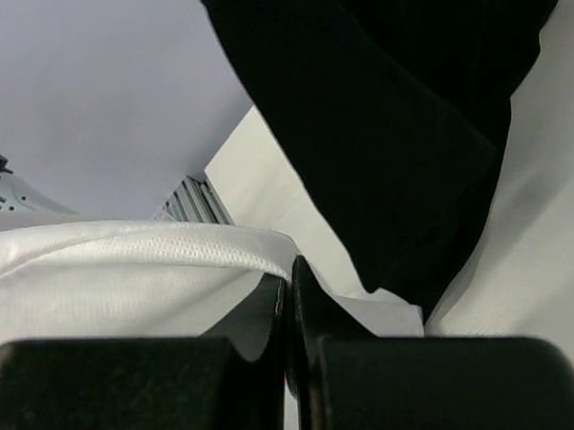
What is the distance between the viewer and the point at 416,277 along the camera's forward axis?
15.85 inches

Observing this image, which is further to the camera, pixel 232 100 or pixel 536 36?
pixel 232 100

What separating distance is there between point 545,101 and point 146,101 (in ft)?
2.08

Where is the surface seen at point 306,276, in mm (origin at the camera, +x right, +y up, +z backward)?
(6, -17, -120)

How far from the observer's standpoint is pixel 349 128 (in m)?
0.22

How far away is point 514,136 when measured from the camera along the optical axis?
41.8 centimetres

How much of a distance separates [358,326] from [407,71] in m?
0.18

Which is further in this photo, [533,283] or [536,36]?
[536,36]

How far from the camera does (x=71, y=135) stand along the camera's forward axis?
2.431 feet

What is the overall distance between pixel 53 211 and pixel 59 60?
28.1 centimetres

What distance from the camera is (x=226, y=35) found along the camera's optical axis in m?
0.17

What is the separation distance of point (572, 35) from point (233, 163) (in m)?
0.55

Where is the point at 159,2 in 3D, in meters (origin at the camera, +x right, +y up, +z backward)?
(-0.213, 0.353, -0.686)

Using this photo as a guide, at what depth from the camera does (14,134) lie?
701 mm

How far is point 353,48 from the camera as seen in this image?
19.8cm

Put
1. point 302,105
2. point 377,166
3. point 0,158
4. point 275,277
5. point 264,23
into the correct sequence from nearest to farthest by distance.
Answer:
point 275,277 → point 264,23 → point 302,105 → point 377,166 → point 0,158

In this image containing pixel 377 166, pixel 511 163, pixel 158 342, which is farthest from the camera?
pixel 511 163

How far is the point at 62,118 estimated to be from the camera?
0.72 metres

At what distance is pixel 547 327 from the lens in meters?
0.33

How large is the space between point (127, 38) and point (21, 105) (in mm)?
204

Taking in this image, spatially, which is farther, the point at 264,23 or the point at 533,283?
the point at 533,283

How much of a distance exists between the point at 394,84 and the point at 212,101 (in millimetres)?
650

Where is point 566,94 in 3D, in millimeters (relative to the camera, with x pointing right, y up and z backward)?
(274, 119, -398)
